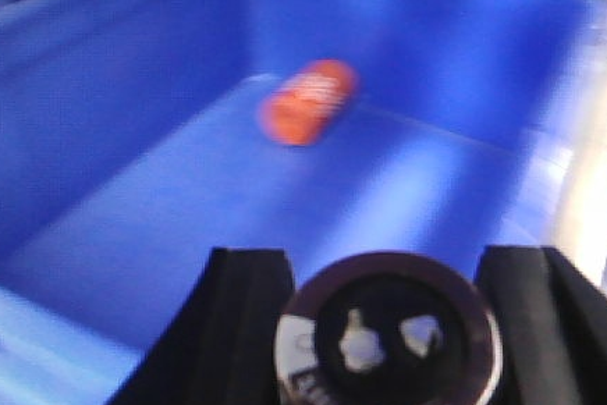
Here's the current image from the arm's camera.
Query: Would you mind estimating how wide the stubby orange-red cylinder is (millimeters)? Reply in plain English.
Result: 47 mm wide.
Query: From the camera, how far is the stubby orange-red cylinder (millimeters)? Reply in plain English.
Result: Roughly 557 mm from the viewpoint.
Query: Tell me which of the small dark cylindrical capacitor and the open blue plastic bin sits nearer to the lens. Reply in plain English.
Result: The small dark cylindrical capacitor is nearer.
